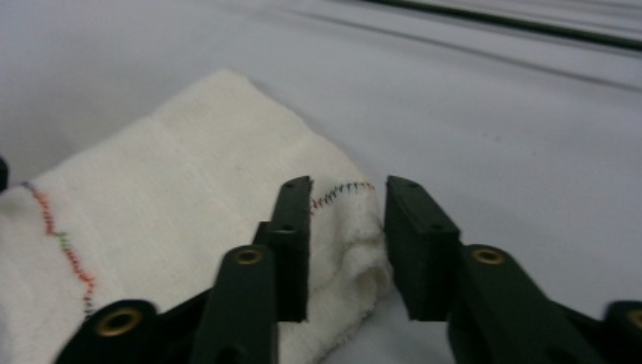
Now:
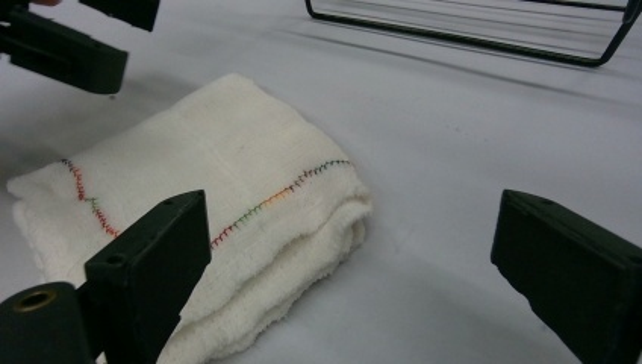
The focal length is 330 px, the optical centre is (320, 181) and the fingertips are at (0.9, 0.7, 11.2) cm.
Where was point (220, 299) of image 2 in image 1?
out of view
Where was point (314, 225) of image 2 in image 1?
[328, 274]
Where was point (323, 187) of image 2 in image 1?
[335, 221]
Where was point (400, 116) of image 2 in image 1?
[427, 120]
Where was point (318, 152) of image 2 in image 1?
[328, 173]
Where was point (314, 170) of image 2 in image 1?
[324, 198]
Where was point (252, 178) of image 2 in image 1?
[251, 210]
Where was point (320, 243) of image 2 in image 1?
[336, 297]
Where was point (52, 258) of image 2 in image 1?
[15, 312]
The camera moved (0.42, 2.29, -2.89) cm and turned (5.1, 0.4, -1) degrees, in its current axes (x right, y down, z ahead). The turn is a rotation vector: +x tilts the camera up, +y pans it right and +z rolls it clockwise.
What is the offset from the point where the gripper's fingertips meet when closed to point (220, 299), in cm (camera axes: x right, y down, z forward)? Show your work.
Same point in image 1: out of view, so can't triangulate
Depth by eye ≈ 12.3 cm
Right of the camera = (x - centre x) * depth / focal length = (220 - 320) * 12.3 / 330 = -3.7 cm
Down from the camera = (y - centre y) * depth / focal length = (299 - 181) * 12.3 / 330 = 4.4 cm
Offset = (right, down, depth) - fingertips = (-3.7, 4.4, 12.3) - (0.9, 0.7, 11.2) = (-4.6, 3.7, 1.1) cm
If I closed now, would that point be between the fingertips? no
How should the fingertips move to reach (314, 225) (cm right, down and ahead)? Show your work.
Same point in image 1: (328, 274)
Lens distortion: small
Without the rotation = (328, 274) rotated by (-5.1, -0.4, 1) degrees = (324, 307)
Disparity in y = 307 - 225 = 82 px
Pixels from centre = 307 - 181 = 126 px
Depth = (focal length * move down - pixels from centre * move ahead) / disparity = (330 * 2.29 - 126 * (-2.89)) / 82 = (755.7 - (-364.14)) / 82 = 1119.84 / 82 = 13.7 cm
Right of the camera = (x - centre x) * depth / focal length = (314 - 320) * 13.7 / 330 = -0.2 cm
Down from the camera = (y - centre y) * depth / focal length = (225 - 181) * 13.7 / 330 = 1.8 cm
Offset = (right, down, depth) - fingertips = (-0.2, 1.8, 13.7) - (0.9, 0.7, 11.2) = (-1.1, 1.1, 2.5) cm
If I closed now, would that point be between the fingertips? no
